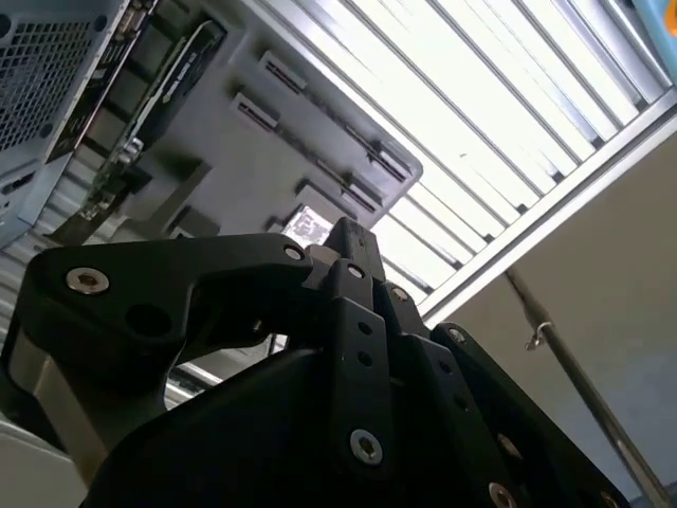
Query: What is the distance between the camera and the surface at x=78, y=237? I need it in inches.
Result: 10.8 inches.
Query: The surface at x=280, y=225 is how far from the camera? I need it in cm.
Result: 37.7 centimetres.
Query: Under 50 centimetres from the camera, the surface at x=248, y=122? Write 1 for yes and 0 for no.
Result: 1
